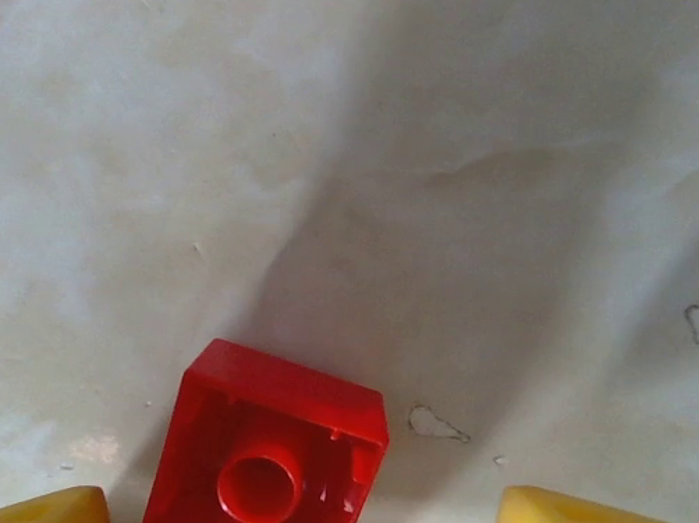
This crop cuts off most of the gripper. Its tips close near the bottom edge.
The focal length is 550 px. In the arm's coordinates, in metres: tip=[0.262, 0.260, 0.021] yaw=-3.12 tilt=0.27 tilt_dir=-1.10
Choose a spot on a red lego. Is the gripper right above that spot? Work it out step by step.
Red lego: at (277, 444)
Where the gripper would land: (304, 514)
Error right in the picture ≈ -0.004 m
Error up in the picture ≈ 0.016 m
Picture right, in the arm's axes = (cos(yaw), sin(yaw)) = (cos(-3.12), sin(-3.12)) = (-1.000, -0.022)
Picture up, in the arm's axes = (-sin(yaw), cos(yaw)) = (0.022, -1.000)
Move = error right * picture right + error up * picture up = -0.004 * (-1.000, -0.022) + 0.016 * (0.022, -1.000) = (0.004, -0.016) m
Goal = tip + move = (0.262, 0.260) + (0.004, -0.016) = (0.266, 0.244) m
Length of the move = sqrt(0.004^2 + (-0.016)^2) = 0.016 m
Lined up (within 0.02 m)? 0.016 < 0.02, so yes
